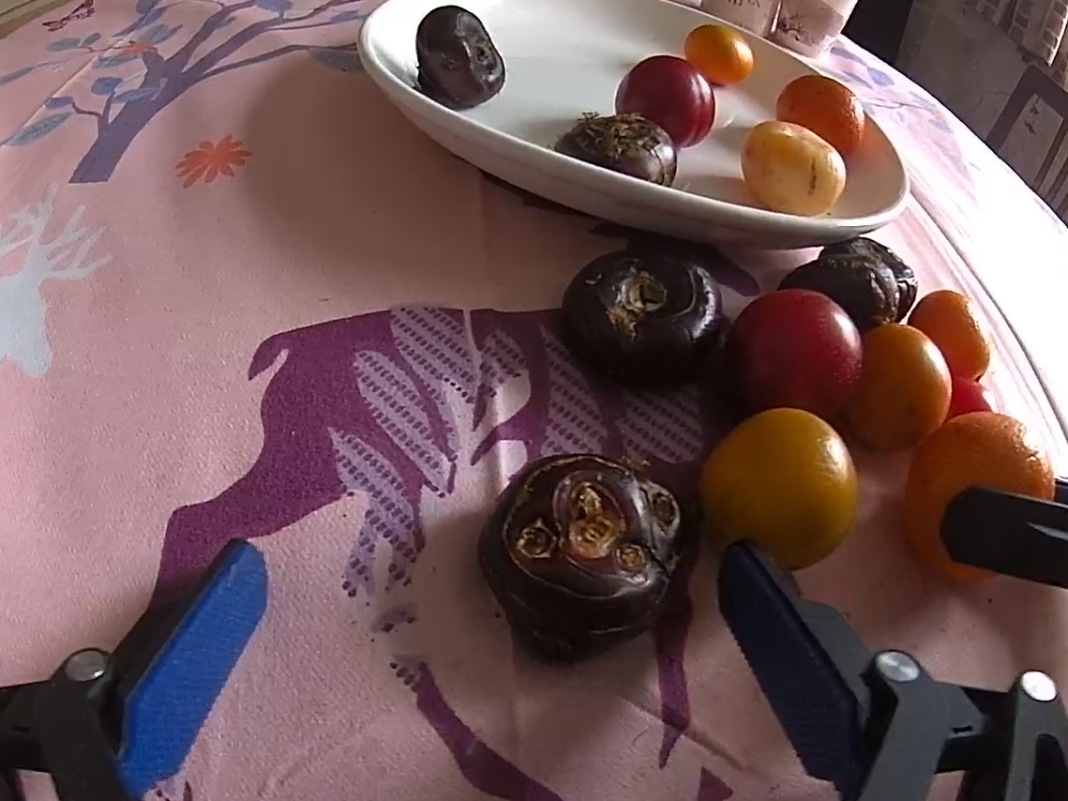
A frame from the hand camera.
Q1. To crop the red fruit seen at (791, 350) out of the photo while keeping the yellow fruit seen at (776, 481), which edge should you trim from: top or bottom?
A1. top

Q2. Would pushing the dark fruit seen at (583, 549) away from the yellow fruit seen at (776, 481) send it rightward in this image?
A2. no

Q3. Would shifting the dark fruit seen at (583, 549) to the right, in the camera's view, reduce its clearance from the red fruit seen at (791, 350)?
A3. yes

